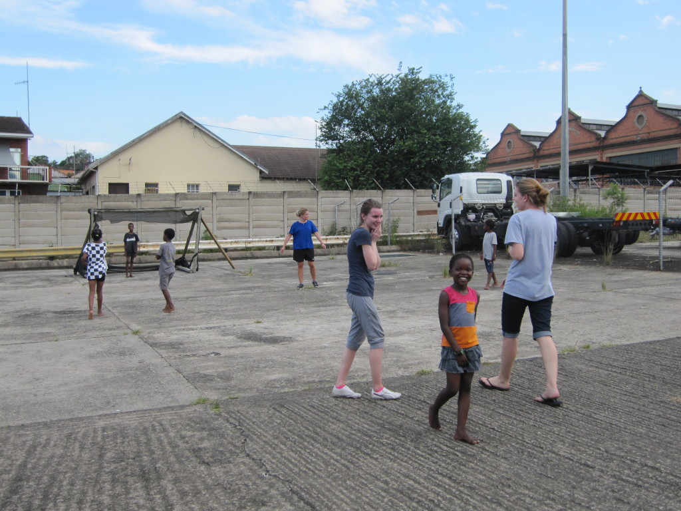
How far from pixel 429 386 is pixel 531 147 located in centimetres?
5609

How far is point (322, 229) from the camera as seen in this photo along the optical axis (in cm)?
2605

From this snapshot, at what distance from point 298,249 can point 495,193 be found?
35.1 feet

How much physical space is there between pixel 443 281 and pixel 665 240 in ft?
53.7

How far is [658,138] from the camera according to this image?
45625 mm

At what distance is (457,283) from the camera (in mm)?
4340

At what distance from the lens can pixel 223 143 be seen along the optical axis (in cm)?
3775

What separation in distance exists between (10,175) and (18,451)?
4000 cm

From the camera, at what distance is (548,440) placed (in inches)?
167

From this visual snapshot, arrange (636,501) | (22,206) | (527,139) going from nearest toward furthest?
(636,501), (22,206), (527,139)

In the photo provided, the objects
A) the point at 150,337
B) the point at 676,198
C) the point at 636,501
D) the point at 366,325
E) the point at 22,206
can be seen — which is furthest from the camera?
the point at 676,198

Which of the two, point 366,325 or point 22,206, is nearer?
point 366,325

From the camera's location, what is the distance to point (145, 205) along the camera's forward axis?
2356 centimetres

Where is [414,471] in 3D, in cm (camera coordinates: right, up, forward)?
(44, -128, 376)

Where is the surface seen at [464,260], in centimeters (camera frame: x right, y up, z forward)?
(85, -3, 436)

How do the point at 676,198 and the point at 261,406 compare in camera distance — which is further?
the point at 676,198

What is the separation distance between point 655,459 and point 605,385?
168cm

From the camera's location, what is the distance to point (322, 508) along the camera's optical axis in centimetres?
332

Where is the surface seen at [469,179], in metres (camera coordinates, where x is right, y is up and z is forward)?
(4.36, 2.57, 21.39)

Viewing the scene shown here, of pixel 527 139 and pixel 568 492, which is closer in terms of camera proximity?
pixel 568 492

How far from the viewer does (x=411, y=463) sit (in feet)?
12.8

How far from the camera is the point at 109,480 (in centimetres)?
370

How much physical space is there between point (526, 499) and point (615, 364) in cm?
330
